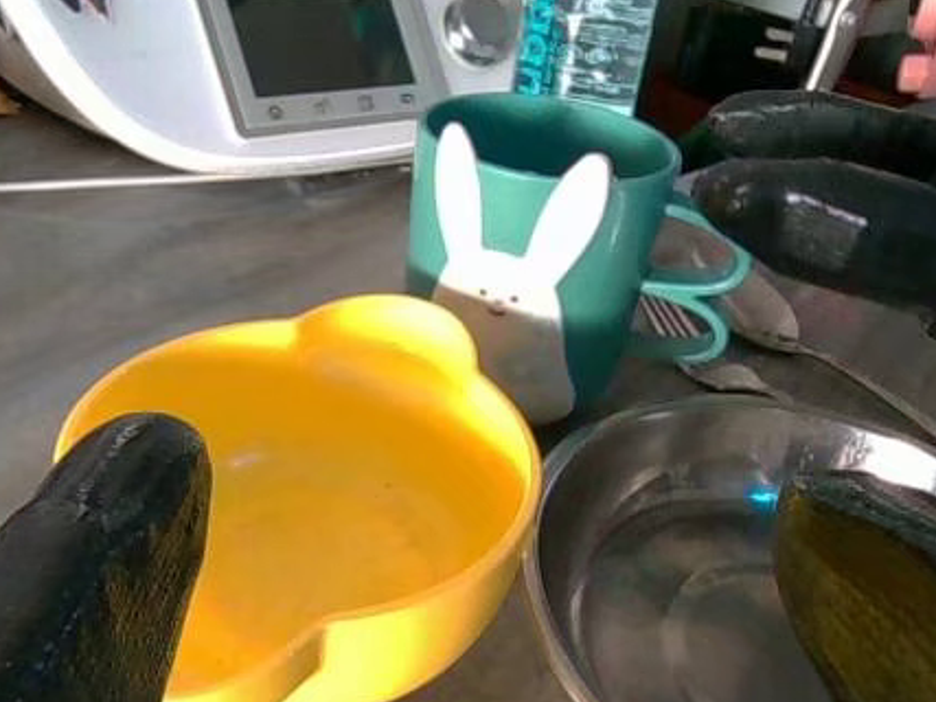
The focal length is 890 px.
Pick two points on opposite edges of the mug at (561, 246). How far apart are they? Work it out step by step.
Real size ≈ 9.9 cm
Edge pixels: (460, 96), (629, 347)
Size in the image = sqrt((629 - 460)^2 + (347 - 96)^2) = 303 px
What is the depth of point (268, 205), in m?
0.423
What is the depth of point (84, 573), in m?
0.069
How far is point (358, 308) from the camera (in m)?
0.244
